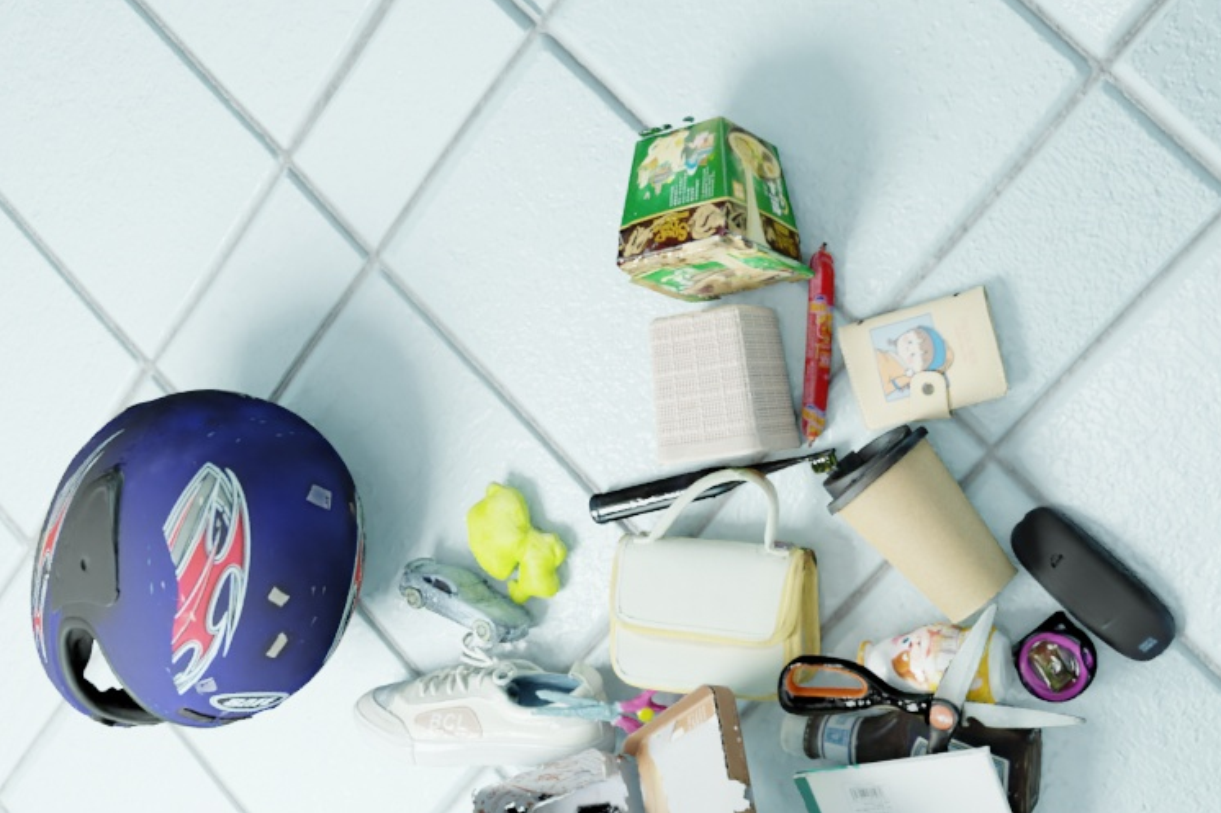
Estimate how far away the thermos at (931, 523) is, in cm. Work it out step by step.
Edges: (862, 447), (973, 616)
True span across the view ≈ 14.6 cm
Apparent span = √((973 − 862)² + (616 − 447)²) = 202 px
Focal length ≈ 1500 px
Distance = focal length × true span ÷ apparent span = 1500 × 14.6 ÷ 202 = 108.4 cm
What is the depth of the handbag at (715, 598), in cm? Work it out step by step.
Edges: (745, 467), (745, 699)
True span across the view ≈ 18.0 cm
Apparent span = 699 − 467 = 232 px
Distance = focal length × true span ÷ apparent span = 1500 × 18.0 ÷ 232 = 116.4 cm
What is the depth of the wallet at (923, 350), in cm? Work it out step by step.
Edges: (850, 383), (997, 342)
True span across the view ≈ 11.2 cm
Apparent span = √((997 − 850)² + (383 − 342)²) = 153 px
Distance = focal length × true span ÷ apparent span = 1500 × 11.2 ÷ 153 = 109.8 cm
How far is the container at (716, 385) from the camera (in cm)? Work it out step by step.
Edges: (725, 305), (725, 465)
True span across the view ≈ 12.1 cm
Apparent span = 465 − 305 = 160 px
Distance = focal length × true span ÷ apparent span = 1500 × 12.1 ÷ 160 = 113.4 cm
